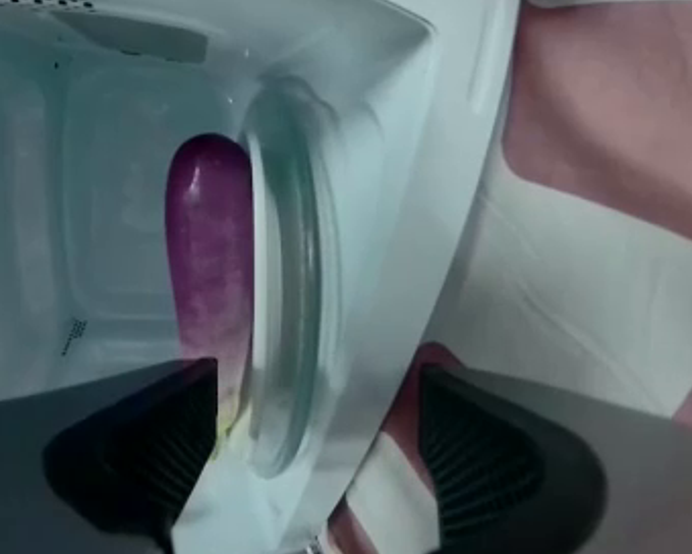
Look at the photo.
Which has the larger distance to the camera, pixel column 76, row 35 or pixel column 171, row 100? pixel column 171, row 100
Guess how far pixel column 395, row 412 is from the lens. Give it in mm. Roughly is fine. 145
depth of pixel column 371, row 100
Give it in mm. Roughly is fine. 81
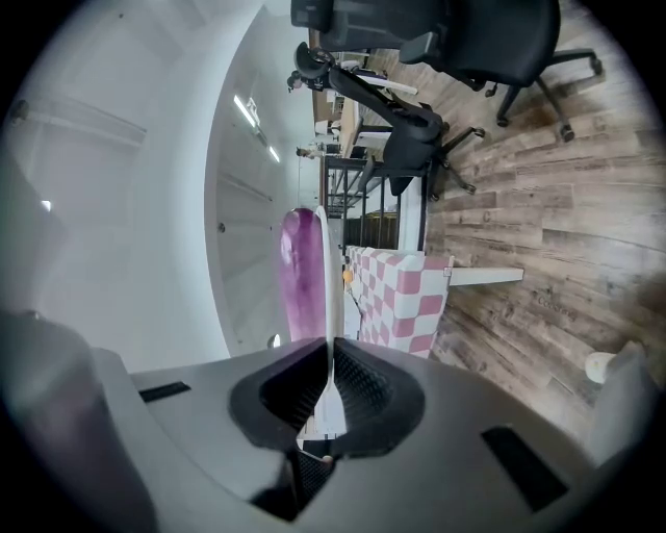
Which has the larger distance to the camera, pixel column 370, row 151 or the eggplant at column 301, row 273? pixel column 370, row 151
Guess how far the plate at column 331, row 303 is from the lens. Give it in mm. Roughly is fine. 109
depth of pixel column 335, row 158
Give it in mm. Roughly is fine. 1258
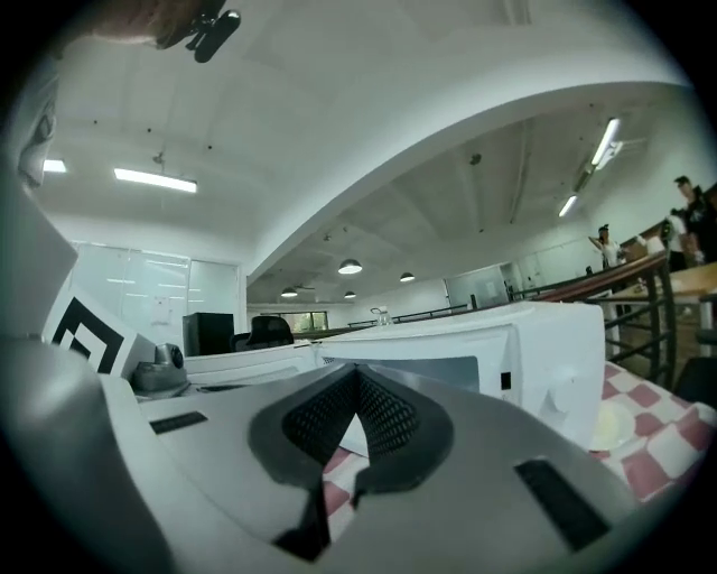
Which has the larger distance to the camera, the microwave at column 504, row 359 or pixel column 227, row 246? pixel column 227, row 246
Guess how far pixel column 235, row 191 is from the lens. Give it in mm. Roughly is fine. 2040
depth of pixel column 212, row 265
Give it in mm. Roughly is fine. 2482
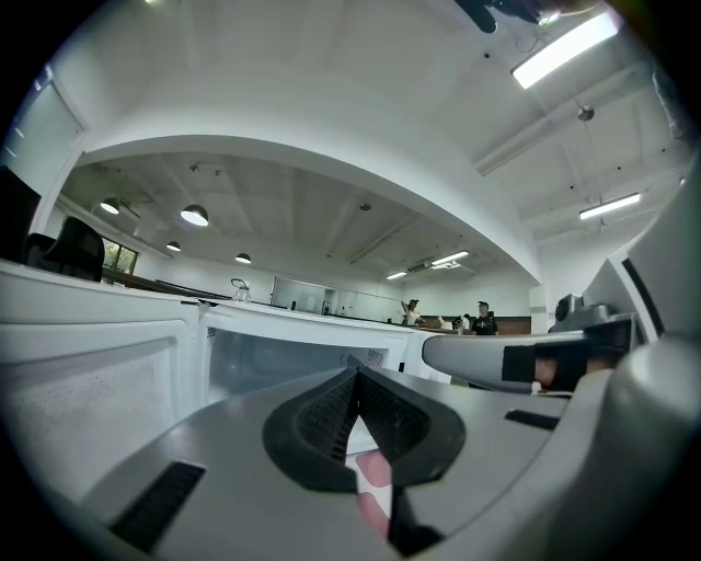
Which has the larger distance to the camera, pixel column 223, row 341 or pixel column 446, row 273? pixel column 446, row 273
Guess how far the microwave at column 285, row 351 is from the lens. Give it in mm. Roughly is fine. 429
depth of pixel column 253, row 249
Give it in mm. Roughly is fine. 4450
